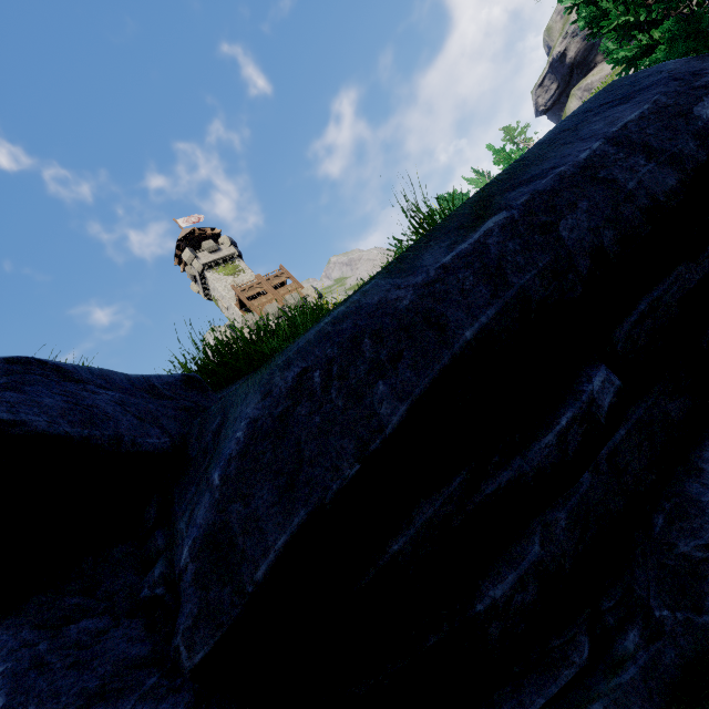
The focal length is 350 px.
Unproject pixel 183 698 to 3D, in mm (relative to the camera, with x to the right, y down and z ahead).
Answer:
(-731, 1469, 1514)

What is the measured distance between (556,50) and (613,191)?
91.1 meters

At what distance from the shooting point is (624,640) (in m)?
2.29

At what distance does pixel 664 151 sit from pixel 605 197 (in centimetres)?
53

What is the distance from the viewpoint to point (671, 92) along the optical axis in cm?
235

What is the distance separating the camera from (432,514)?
180 cm

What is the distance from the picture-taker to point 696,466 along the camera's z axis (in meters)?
2.48

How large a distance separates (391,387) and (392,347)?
0.19 metres

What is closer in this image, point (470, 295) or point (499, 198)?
point (470, 295)

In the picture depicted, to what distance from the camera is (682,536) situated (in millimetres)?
2377

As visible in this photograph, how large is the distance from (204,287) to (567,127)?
48.4 meters

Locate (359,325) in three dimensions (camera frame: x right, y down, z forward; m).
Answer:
(0.03, -0.15, 1.82)

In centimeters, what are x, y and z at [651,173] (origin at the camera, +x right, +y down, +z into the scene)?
(165, -100, 197)

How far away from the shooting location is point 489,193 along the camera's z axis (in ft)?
7.88

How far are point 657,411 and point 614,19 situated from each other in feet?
38.4

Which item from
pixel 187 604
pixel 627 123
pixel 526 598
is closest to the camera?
pixel 187 604

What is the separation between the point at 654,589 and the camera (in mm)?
2359

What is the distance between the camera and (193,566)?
1706 mm

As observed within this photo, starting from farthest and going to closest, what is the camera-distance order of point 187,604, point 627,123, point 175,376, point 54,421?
point 175,376
point 627,123
point 187,604
point 54,421

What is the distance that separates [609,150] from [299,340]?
7.12 ft

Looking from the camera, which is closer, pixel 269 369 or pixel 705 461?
pixel 269 369

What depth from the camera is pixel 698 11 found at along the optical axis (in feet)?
24.0
